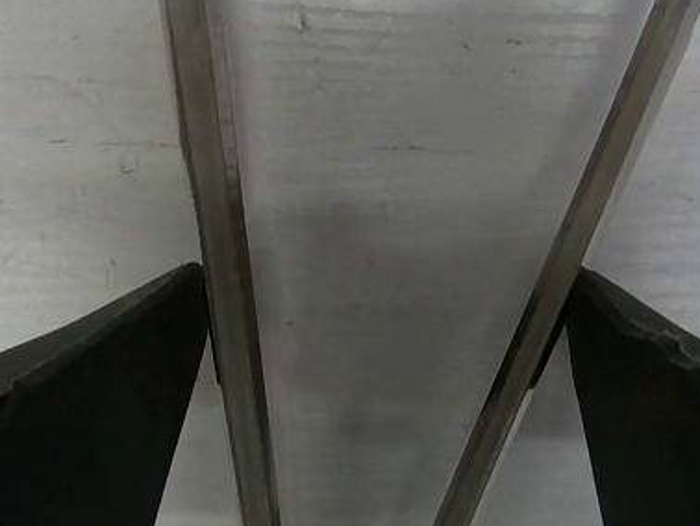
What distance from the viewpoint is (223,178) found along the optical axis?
151 millimetres

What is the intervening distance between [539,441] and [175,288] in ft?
0.277

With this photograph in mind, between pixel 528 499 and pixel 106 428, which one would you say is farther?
pixel 528 499

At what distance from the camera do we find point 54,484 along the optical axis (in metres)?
0.094

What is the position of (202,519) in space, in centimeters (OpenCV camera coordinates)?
(-3.4, 6.0, 17.8)

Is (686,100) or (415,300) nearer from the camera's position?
(686,100)

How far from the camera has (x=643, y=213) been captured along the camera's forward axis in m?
0.141

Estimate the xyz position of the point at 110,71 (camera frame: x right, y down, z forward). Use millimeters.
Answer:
(-48, -39, 148)

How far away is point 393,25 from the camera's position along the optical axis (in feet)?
0.448

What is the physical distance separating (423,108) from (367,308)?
0.144ft

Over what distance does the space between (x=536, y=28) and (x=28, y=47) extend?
10.1 cm

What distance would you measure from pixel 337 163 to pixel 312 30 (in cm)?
2.7

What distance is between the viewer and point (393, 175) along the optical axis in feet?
0.478

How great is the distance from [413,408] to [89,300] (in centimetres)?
7.4

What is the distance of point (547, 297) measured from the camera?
149 mm

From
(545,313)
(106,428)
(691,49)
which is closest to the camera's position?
(106,428)

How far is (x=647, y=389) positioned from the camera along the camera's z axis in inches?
3.84

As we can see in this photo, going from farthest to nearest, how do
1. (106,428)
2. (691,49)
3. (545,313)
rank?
(545,313)
(691,49)
(106,428)

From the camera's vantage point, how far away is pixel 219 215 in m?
0.154

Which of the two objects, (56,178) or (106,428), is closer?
(106,428)

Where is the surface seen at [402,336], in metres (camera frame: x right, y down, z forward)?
(0.012, 0.015, 0.156)

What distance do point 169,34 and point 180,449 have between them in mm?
92

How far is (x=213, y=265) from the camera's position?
158mm
